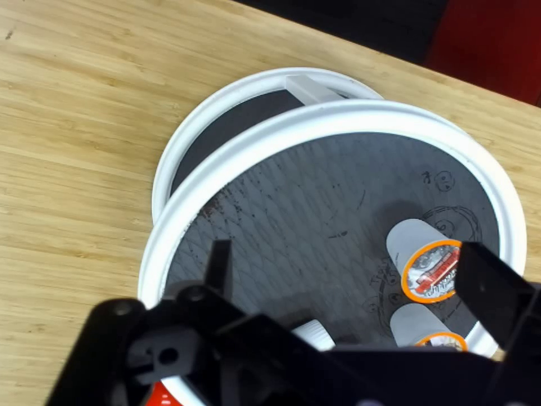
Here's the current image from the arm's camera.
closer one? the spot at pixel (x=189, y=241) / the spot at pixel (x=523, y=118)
The spot at pixel (x=189, y=241) is nearer.

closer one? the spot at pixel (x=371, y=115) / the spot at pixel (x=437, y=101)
The spot at pixel (x=371, y=115) is nearer.

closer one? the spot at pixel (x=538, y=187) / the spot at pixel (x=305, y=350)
The spot at pixel (x=305, y=350) is nearer.

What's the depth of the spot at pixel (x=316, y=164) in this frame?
Around 27.4 cm.

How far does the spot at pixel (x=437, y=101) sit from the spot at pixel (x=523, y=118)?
I'd say 12.2 cm.

